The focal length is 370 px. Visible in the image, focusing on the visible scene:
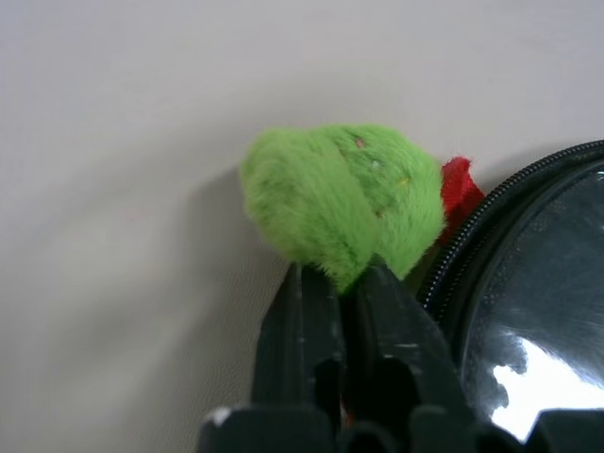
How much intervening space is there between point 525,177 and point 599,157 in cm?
3.0

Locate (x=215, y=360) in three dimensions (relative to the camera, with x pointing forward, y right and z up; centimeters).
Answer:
(10.4, -2.4, -3.7)

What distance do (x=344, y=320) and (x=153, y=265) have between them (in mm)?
66

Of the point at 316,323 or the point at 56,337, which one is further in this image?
the point at 56,337

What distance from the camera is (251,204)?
0.088m

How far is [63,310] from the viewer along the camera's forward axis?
0.107m

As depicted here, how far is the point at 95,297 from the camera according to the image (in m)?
0.109

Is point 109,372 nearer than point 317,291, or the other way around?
point 317,291

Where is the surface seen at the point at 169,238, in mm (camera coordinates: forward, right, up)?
(117, -42, -3)

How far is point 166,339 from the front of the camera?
0.347 feet

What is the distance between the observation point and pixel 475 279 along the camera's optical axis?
3.92 inches

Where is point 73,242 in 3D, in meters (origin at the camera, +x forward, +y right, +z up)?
(0.117, -0.073, -0.004)

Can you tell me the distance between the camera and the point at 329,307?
0.069m

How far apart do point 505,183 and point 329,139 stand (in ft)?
0.208

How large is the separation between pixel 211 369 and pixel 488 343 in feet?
0.255

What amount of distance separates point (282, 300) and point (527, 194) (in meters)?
0.091

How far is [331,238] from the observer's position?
3.04 inches

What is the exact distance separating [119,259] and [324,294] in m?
0.075

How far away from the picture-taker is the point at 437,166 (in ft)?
0.367

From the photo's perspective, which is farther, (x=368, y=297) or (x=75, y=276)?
(x=75, y=276)

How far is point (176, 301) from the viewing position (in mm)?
109
